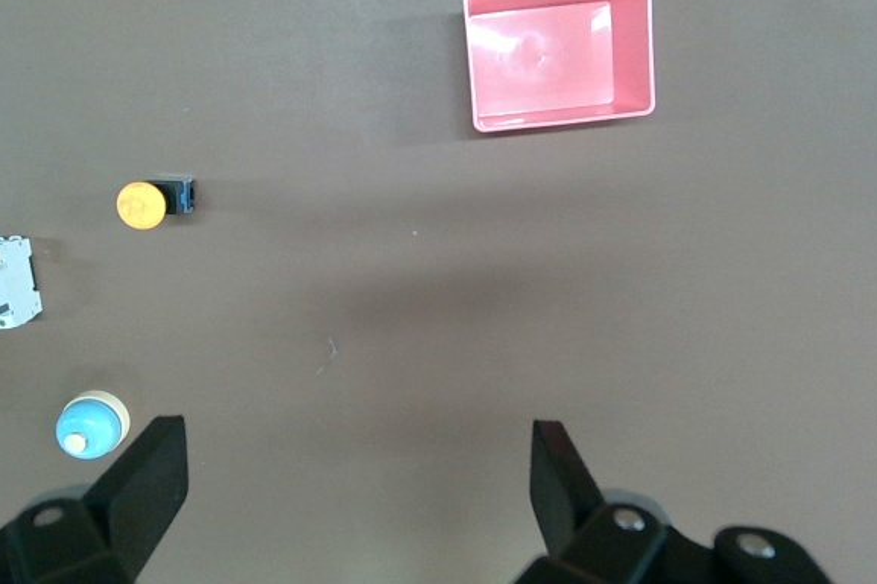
Operator check: the yellow button left or right of TCP? Format: JSON
Answer: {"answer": "left"}
In the gripper's frame, what is the left/right and up/down move toward the pink bin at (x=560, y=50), in centimetres? Format: JSON Count right and down as positive.
Answer: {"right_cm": 15.3, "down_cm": -16.8}
80 centimetres forward along the gripper axis — would that still leave it short of the yellow button? Format: JSON
Answer: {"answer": false}
In the wrist image, what vertical offset does the yellow button have from the end effector's pointing axis, in centimetres? Format: JSON Count down as positive.
Answer: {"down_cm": -3.8}
How far in front of the end effector tip, along its axis, is the pink bin, in centimetres? Format: JSON
Answer: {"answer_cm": 37.8}
